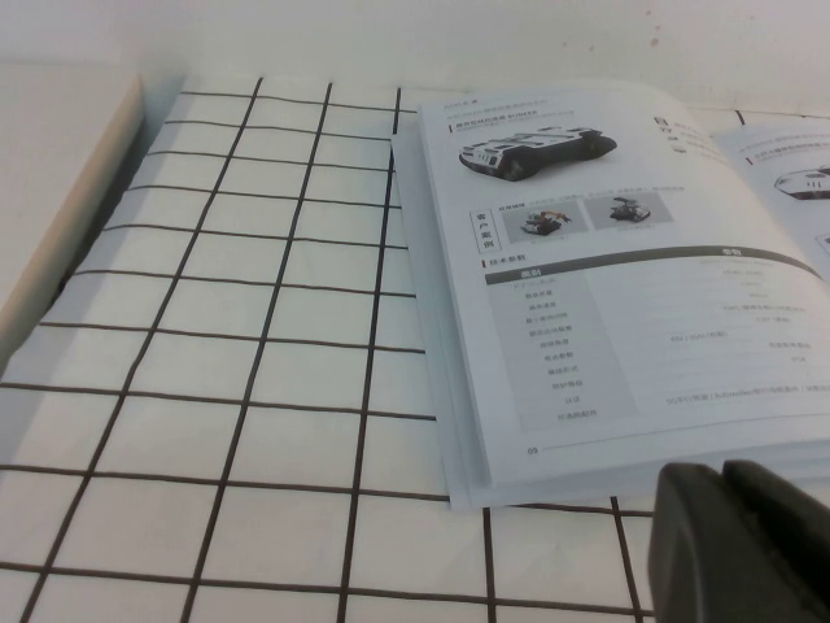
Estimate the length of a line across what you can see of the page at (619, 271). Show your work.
Actual size ~ 18.3 cm
Endpoints: (452, 296), (795, 245)
Size in pixels = sqrt((795 - 452)**2 + (296 - 245)**2) = 347 px
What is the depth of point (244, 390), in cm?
33.8
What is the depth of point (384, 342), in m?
0.367
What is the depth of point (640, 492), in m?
0.308
